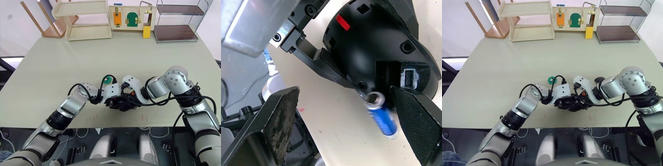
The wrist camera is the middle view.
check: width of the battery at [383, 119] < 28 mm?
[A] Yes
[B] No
A
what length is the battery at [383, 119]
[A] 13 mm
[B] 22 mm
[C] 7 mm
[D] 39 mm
D
